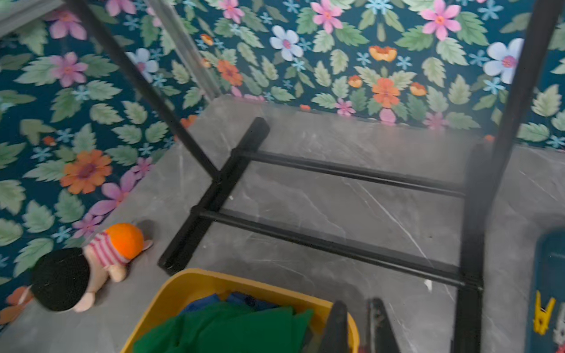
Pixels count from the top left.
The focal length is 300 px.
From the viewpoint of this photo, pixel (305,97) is 83 cm away.
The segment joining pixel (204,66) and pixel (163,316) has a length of 66 cm.
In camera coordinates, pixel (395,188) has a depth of 61 cm.
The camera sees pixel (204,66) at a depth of 97 cm.
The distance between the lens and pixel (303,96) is 83 cm.
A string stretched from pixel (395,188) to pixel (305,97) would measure 37 cm.
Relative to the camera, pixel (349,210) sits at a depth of 62 cm.
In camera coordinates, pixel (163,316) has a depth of 59 cm.
